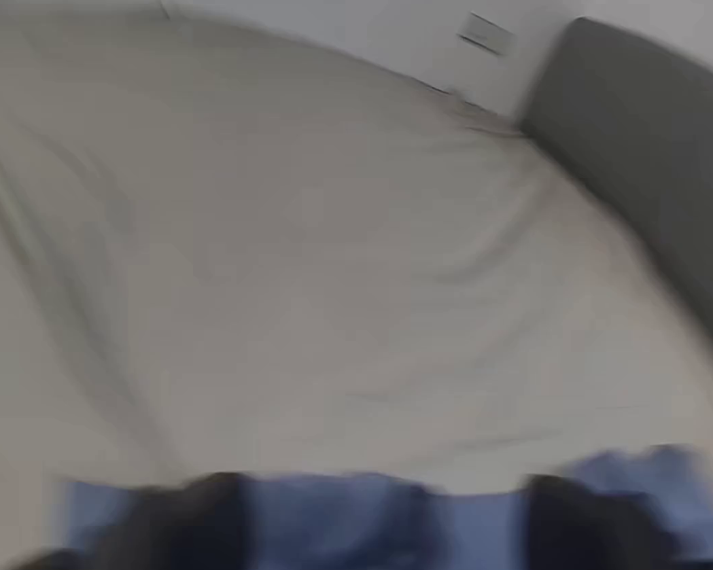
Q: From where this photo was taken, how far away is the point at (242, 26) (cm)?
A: approx. 104.5cm
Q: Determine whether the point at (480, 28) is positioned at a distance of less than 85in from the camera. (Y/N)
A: Y
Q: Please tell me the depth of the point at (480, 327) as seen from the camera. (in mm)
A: approx. 363mm
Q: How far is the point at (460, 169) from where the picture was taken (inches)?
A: approx. 26.9in
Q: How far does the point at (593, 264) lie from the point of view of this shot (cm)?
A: approx. 56.7cm
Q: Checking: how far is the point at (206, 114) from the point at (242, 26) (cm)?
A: approx. 76.6cm
